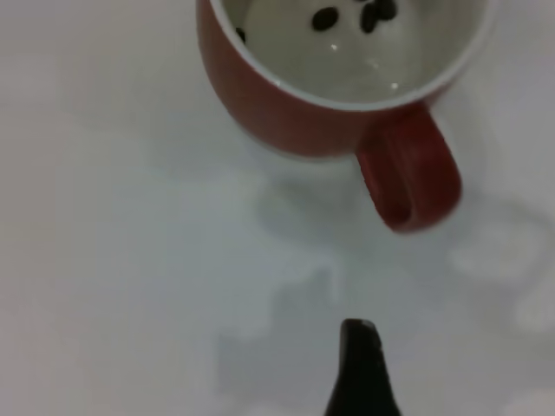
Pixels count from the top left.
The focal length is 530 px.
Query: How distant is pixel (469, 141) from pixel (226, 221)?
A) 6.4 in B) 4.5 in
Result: B) 4.5 in
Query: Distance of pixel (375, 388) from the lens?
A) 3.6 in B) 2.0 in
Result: A) 3.6 in
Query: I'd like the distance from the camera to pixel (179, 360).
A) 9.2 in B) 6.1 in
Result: A) 9.2 in
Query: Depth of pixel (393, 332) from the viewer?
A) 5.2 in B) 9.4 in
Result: B) 9.4 in
